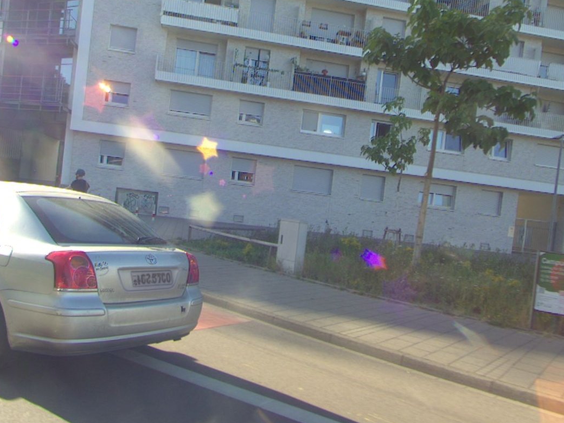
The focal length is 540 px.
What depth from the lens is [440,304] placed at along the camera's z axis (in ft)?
31.9

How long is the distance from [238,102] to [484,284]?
65.3 ft

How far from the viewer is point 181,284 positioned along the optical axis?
420cm

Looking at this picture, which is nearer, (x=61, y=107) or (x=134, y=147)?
(x=61, y=107)

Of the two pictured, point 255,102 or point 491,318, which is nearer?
point 491,318

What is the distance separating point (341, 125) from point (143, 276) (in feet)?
88.5

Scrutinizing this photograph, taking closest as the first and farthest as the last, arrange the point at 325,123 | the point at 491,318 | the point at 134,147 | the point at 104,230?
the point at 104,230, the point at 491,318, the point at 134,147, the point at 325,123

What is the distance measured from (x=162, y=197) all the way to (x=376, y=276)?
1906cm

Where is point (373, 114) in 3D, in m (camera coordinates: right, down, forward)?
(5.11, -5.20, 30.05)

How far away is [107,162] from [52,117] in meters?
3.92

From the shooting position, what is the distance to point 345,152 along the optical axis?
97.9ft

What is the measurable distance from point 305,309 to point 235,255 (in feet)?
18.1

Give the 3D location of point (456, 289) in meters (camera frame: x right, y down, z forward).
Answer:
(3.39, 1.47, 10.51)

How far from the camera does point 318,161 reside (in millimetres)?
29504

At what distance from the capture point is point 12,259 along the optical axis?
4012 mm

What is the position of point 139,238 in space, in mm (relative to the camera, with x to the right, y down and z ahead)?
(-1173, 213, 4355)

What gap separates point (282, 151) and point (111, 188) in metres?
9.34

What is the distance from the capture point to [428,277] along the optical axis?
10.6 m

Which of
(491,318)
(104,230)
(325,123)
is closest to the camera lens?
(104,230)

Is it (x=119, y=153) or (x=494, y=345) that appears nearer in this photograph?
(x=494, y=345)

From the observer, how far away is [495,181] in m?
31.4

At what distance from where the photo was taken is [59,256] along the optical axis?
150 inches

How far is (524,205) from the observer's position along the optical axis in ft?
123
